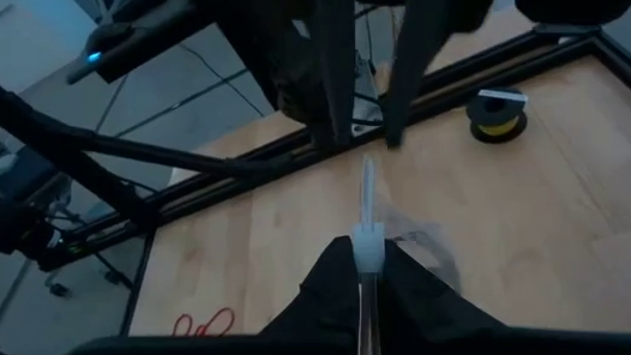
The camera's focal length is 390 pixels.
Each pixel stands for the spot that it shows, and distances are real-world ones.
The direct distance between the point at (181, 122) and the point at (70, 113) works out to 6 ft.
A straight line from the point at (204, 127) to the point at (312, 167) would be 7 ft long.
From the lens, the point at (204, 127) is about 8 ft away.
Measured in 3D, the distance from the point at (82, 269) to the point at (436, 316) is 8 ft.
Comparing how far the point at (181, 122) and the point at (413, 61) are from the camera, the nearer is the point at (413, 61).
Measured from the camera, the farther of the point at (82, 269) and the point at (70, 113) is the point at (70, 113).
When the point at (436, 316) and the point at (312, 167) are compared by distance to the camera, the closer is the point at (436, 316).
